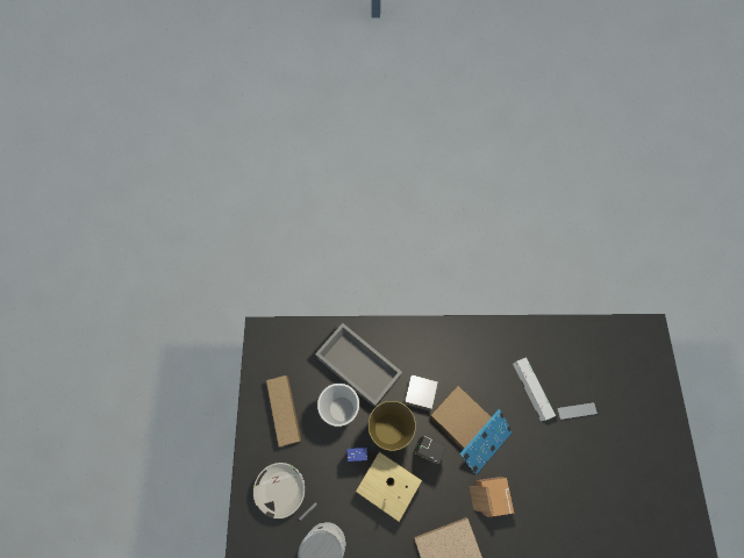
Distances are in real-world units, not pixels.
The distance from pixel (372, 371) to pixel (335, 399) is 9.5 cm.
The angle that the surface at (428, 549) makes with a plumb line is 90°.
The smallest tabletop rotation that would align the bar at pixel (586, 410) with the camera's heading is 82°.
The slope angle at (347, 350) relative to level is 0°.
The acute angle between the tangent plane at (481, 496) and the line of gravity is 13°.
